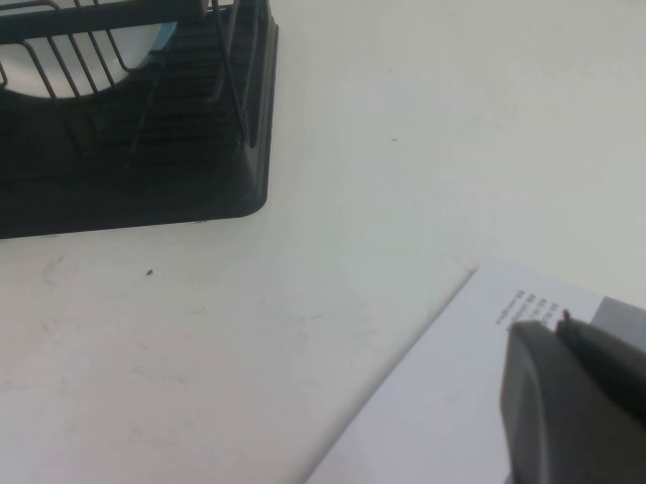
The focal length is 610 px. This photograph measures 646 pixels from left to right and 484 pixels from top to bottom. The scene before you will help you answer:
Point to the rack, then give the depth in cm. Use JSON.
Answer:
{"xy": [132, 150], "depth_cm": 37.5}

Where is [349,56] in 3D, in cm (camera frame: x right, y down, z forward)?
(2.9, -16.0, 50.8)

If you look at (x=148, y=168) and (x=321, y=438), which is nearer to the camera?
(x=321, y=438)

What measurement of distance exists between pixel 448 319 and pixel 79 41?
0.906 ft

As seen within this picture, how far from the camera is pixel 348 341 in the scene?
0.285 meters

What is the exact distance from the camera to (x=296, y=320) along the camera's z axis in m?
0.298

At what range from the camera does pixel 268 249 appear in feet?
1.115

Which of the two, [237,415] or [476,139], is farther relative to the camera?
[476,139]

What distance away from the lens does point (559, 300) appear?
0.281 m

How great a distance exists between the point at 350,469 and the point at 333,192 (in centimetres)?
18.7

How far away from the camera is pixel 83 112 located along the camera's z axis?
41.6 cm

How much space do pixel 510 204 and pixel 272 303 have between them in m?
0.150

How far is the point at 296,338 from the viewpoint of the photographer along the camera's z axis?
289 millimetres

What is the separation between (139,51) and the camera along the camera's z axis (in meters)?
0.419

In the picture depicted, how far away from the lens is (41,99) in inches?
16.57

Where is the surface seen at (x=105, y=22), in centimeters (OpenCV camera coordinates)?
(-10.7, -11.6, 31.4)

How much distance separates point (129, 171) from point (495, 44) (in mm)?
313

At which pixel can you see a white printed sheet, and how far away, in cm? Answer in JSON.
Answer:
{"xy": [435, 424], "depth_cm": 24.2}
